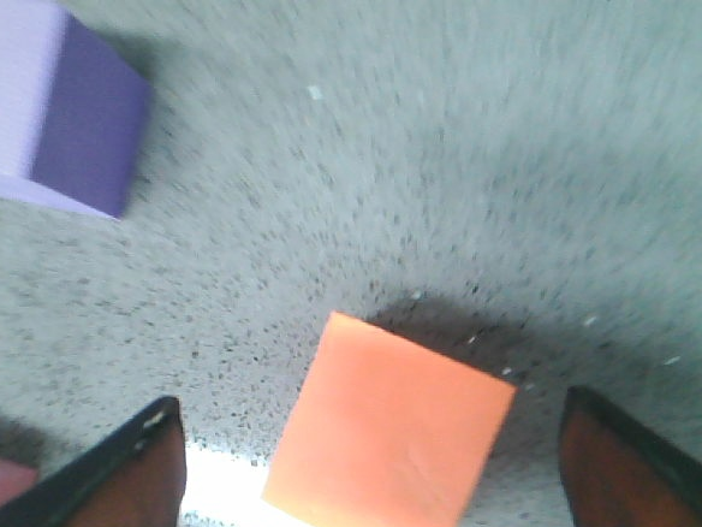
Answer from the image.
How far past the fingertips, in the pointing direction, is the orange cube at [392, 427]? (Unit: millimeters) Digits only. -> 48
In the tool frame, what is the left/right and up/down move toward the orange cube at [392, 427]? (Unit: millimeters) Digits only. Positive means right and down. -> [3, 32]
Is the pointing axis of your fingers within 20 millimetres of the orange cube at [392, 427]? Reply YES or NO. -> NO
